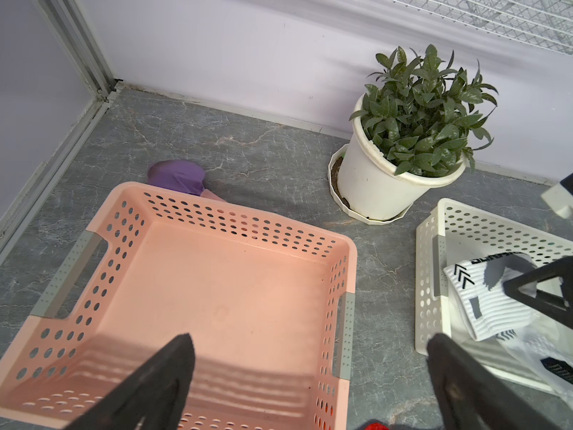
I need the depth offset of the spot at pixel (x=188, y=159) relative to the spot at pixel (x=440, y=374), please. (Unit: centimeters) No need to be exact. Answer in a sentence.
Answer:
Relative to the spot at pixel (x=440, y=374), the spot at pixel (x=188, y=159) is further back by 34 cm.
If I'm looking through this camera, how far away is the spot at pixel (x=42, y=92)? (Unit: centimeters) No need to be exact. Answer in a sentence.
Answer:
From the viewpoint of this photo, the spot at pixel (x=42, y=92) is 41 cm away.
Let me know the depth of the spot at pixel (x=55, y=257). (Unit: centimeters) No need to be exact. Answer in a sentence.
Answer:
The distance between the camera and the spot at pixel (x=55, y=257) comes out to 34 cm.
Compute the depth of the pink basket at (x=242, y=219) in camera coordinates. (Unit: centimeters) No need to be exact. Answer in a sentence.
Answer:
The pink basket at (x=242, y=219) has a depth from the camera of 32 cm.
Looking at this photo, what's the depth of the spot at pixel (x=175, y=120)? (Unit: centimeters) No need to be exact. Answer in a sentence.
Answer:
The distance between the camera and the spot at pixel (x=175, y=120) comes out to 46 cm.
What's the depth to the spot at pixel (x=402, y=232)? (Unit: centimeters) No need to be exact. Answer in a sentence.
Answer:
In camera coordinates, the spot at pixel (x=402, y=232) has a depth of 42 cm.
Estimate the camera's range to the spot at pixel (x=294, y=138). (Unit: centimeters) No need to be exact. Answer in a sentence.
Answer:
The distance between the lens and the spot at pixel (x=294, y=138) is 48 cm.
